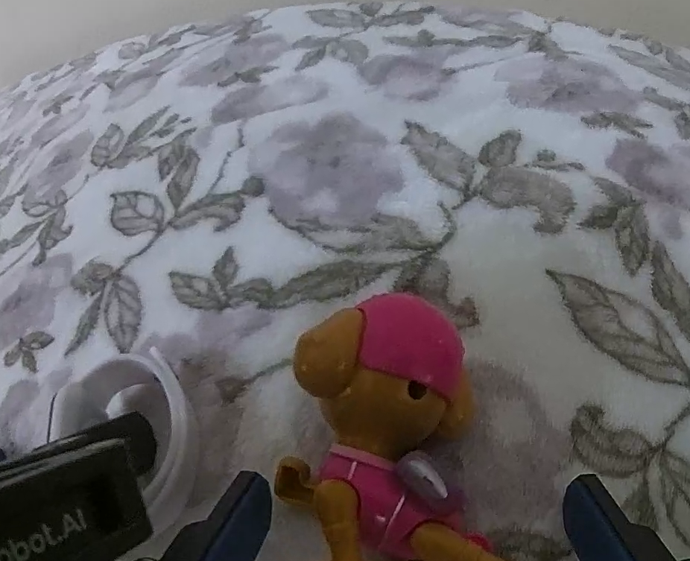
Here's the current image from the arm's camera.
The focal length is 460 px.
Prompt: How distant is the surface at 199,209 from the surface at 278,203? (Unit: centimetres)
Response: 3.8 centimetres.

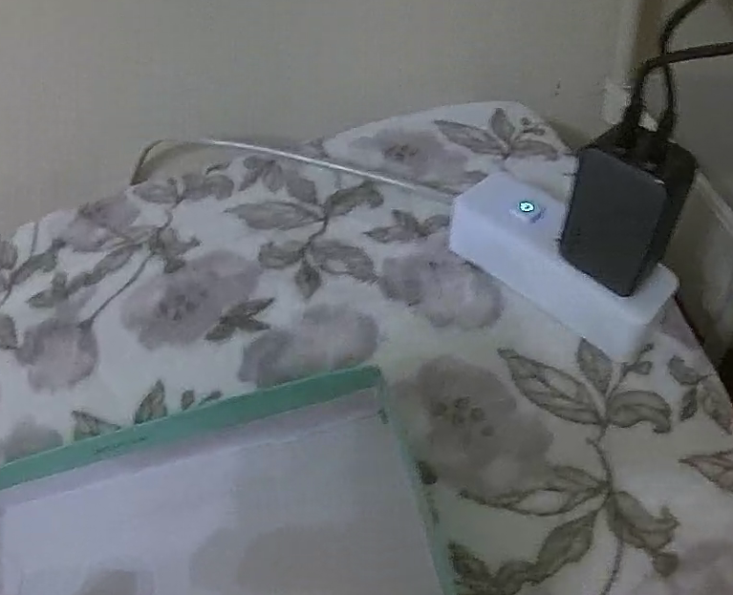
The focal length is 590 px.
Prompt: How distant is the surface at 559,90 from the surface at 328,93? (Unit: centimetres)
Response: 18.6 centimetres.

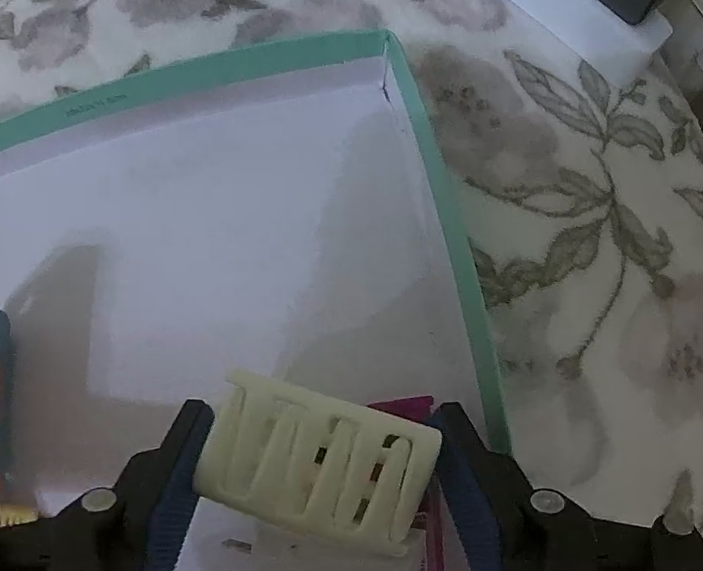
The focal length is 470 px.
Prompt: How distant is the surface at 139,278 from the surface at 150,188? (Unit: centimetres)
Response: 3.5 centimetres.

